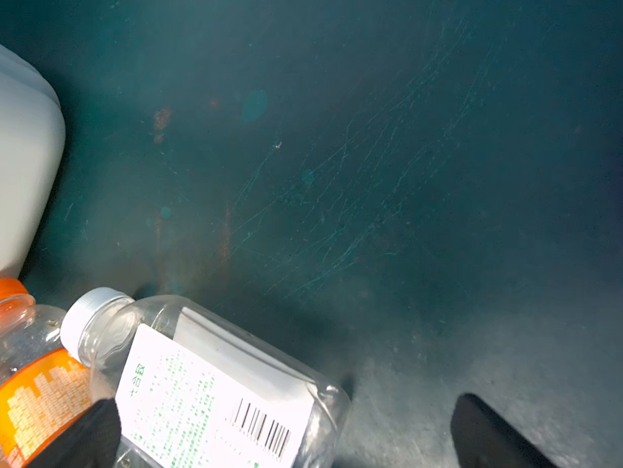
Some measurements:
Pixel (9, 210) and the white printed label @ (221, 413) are 189 mm apart.
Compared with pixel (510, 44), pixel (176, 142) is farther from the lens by 50 mm.
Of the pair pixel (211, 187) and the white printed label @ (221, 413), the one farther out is pixel (211, 187).
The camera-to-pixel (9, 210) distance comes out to 203 mm.
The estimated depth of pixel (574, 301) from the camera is 153 mm.
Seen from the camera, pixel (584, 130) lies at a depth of 154 mm.
